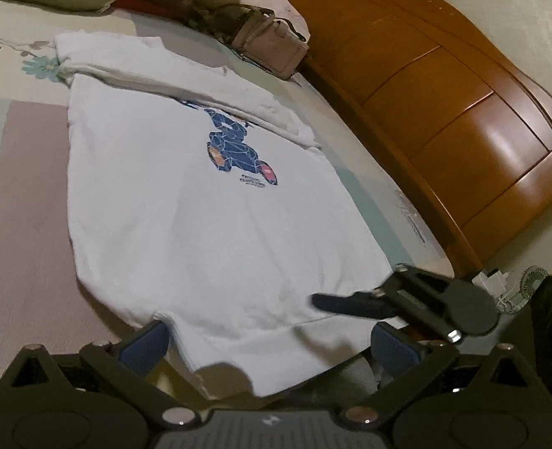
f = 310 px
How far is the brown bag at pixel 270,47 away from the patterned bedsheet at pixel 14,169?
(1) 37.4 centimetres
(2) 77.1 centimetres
2

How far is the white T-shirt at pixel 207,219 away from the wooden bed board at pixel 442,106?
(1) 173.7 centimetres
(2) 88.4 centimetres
2

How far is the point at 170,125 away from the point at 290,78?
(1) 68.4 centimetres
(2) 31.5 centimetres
1

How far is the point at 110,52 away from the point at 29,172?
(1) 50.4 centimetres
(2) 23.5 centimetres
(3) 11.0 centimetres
2

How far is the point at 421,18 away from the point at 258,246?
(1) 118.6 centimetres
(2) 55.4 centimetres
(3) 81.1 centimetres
1

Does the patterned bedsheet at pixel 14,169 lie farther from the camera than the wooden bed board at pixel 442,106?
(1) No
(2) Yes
1

